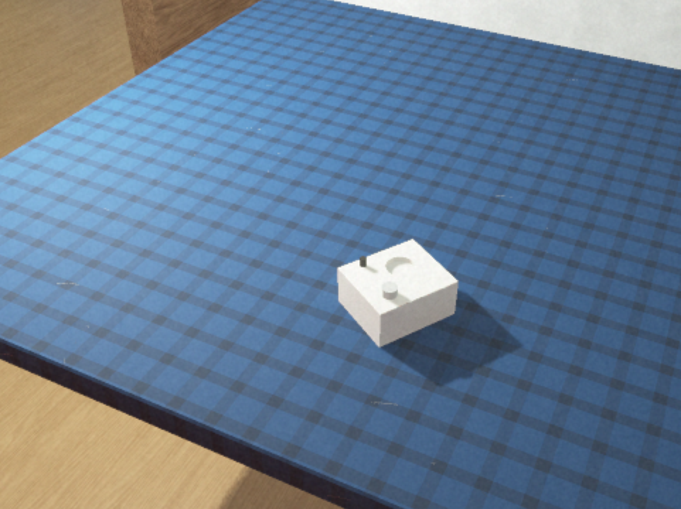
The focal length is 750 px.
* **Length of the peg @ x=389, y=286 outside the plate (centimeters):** 0.8
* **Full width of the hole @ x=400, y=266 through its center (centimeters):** 2.7
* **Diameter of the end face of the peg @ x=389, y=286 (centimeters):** 1.4
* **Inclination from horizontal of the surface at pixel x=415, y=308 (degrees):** 89
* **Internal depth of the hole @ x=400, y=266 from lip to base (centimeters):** 0.5
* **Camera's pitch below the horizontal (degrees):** 39
